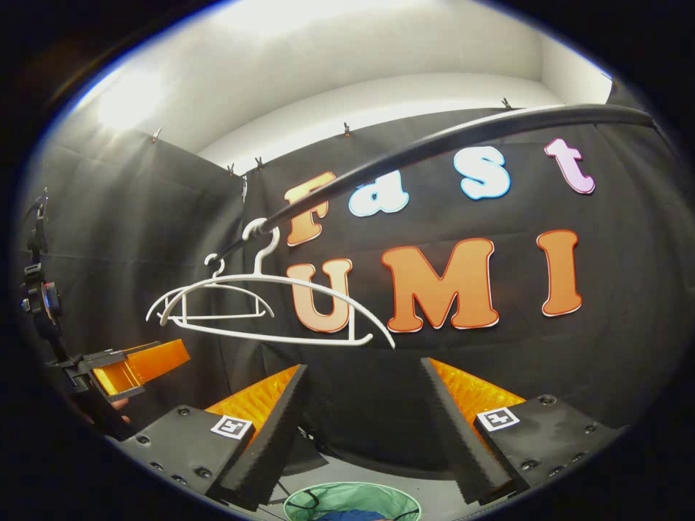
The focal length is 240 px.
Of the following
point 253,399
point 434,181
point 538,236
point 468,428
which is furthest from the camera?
point 434,181

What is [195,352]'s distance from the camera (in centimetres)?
69.8

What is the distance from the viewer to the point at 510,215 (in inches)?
24.67

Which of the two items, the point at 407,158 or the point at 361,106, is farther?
the point at 361,106

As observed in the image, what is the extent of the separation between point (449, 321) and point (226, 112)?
240.9cm

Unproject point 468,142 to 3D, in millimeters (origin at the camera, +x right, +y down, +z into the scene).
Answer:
(91, -104, 137)

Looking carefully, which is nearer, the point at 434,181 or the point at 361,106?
the point at 434,181

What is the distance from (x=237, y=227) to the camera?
3.457ft

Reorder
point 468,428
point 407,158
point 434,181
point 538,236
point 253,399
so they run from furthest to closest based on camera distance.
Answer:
point 434,181, point 538,236, point 407,158, point 253,399, point 468,428

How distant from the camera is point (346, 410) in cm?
76.6

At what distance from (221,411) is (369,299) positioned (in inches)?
29.61

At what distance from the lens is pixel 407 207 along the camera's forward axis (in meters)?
0.817

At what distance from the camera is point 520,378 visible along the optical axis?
517mm

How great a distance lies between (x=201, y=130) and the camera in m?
1.529

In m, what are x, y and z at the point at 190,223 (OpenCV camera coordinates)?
(-0.690, -0.186, 0.838)

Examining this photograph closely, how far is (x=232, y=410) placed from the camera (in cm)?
7.7

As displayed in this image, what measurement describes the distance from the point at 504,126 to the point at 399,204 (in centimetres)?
73.6

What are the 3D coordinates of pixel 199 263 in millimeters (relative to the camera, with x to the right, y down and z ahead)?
(-615, 8, 820)

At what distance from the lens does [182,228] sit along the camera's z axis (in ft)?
2.642

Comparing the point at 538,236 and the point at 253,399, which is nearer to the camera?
the point at 253,399

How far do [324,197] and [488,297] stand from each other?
0.641 metres

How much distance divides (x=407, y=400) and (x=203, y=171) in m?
1.425

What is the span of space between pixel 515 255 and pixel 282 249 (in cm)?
92.8
